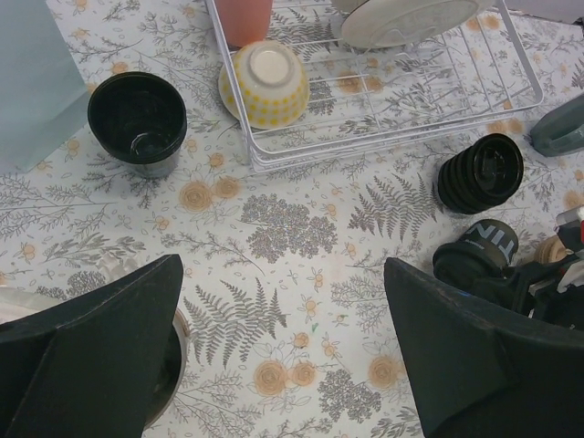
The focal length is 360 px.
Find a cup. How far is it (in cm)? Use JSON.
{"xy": [137, 111], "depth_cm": 39.3}
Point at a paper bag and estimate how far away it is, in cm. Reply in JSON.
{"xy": [43, 91], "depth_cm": 34.4}
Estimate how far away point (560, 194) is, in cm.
58.8
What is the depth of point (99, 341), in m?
0.09
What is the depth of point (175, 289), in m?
0.14
